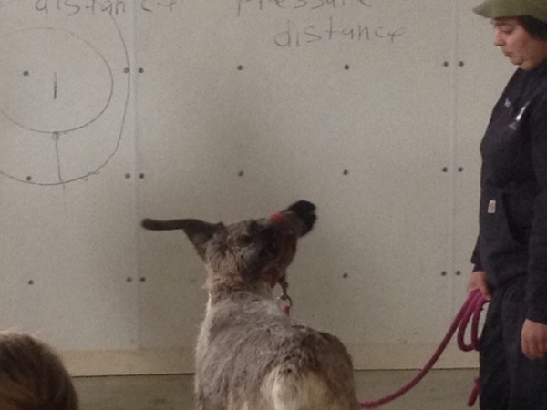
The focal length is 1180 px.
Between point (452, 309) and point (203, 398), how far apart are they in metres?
2.47

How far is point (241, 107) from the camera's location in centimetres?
527

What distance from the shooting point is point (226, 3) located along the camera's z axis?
17.0 ft

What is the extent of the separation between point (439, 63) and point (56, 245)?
1.89 meters

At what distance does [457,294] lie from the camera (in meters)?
5.44

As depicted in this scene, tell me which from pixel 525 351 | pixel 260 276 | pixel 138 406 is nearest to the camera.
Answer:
pixel 525 351

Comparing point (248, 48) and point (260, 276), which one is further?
point (248, 48)

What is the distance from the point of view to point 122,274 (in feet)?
17.4

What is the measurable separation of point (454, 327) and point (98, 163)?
6.71 ft

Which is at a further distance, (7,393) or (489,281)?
(489,281)

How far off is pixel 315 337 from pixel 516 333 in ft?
2.01

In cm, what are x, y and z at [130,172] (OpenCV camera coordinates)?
(-64, -15, 524)

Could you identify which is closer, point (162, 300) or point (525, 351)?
point (525, 351)

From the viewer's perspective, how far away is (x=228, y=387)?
3.03m

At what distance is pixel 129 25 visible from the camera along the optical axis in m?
5.16

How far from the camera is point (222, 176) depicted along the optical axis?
17.4 feet

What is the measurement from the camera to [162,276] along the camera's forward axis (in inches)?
210

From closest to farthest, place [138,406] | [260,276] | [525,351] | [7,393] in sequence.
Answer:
[7,393] < [525,351] < [260,276] < [138,406]

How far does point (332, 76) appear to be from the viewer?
528cm

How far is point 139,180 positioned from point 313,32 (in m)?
1.01

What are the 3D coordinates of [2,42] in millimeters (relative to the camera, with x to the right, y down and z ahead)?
(-1187, -715, 5109)

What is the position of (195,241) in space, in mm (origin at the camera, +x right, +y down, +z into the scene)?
(-257, 122, 3887)

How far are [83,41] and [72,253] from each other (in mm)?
949
